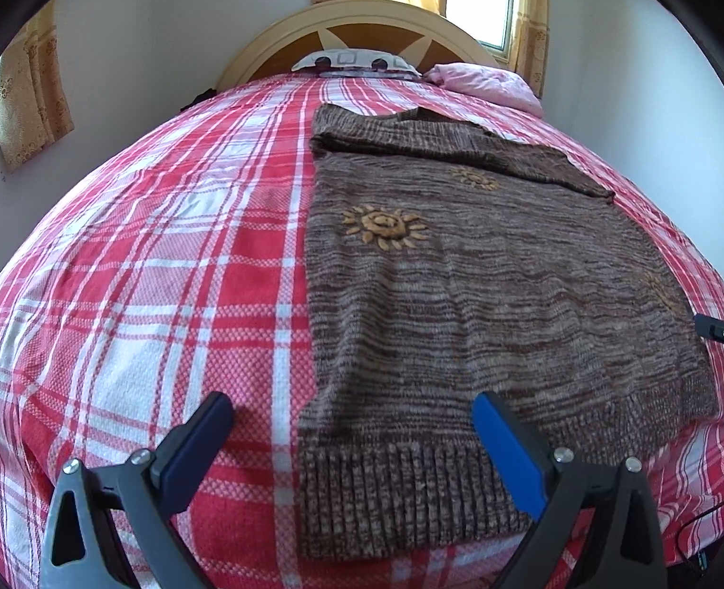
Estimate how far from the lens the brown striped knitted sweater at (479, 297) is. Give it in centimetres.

Roughly 14.7 centimetres.

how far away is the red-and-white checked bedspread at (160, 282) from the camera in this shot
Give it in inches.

Roughly 5.8 inches.

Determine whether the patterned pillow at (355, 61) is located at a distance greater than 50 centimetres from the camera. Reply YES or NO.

YES.

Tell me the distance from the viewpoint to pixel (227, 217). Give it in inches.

Roughly 7.7 inches.

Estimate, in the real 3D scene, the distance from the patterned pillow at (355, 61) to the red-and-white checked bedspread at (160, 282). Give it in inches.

Roughly 58.5 inches.

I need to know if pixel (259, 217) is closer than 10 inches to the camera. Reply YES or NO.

YES.

